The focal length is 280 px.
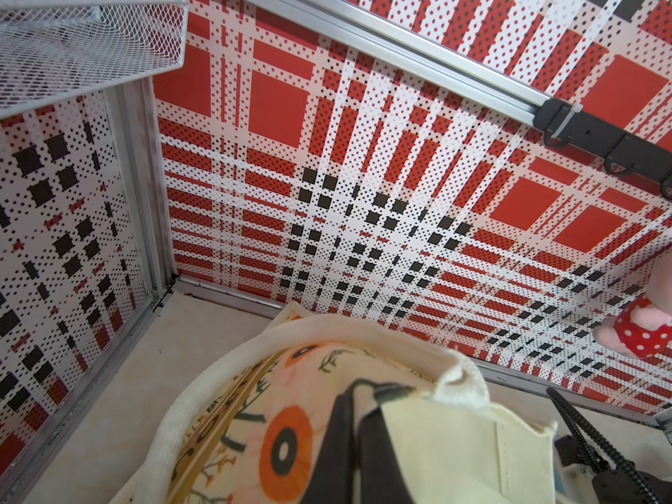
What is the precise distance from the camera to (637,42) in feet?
0.858

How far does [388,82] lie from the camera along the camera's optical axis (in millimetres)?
319

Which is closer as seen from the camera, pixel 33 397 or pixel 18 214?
pixel 18 214

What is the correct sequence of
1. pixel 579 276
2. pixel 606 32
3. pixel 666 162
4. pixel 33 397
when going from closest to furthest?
pixel 606 32 < pixel 666 162 < pixel 33 397 < pixel 579 276

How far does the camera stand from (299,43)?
307 millimetres

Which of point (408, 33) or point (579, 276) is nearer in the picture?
point (408, 33)

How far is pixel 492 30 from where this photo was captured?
275 millimetres

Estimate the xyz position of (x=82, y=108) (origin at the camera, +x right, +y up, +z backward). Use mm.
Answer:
(-267, 143, -317)

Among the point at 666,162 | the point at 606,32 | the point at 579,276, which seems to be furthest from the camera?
the point at 579,276

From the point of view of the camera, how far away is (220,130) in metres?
0.383

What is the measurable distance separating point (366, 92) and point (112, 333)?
526 millimetres

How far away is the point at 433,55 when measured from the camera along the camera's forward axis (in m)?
0.279

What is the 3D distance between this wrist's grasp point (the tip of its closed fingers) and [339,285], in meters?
0.465

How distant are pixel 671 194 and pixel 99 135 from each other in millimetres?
730

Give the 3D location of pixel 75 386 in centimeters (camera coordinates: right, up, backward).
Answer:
(-37.4, -18.2, -43.6)

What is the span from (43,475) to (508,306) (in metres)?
0.708

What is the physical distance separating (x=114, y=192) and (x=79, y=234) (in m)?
0.067

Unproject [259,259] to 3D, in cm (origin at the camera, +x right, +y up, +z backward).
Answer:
(-13.9, -1.3, -53.5)

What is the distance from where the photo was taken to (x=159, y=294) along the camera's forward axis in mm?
541

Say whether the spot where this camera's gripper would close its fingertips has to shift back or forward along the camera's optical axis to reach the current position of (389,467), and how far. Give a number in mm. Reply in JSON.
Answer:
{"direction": "back", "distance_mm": 31}

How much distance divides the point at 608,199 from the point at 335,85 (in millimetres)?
400

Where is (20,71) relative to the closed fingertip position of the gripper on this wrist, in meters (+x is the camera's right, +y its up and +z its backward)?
(-0.191, 0.149, -0.082)

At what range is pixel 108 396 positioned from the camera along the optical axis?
1.309 feet

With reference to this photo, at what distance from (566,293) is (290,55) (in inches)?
22.85

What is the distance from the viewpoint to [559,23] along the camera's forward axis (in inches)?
10.37

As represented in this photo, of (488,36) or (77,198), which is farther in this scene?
(77,198)

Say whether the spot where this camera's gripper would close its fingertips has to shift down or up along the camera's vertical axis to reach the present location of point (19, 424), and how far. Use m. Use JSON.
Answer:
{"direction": "down", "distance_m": 0.142}
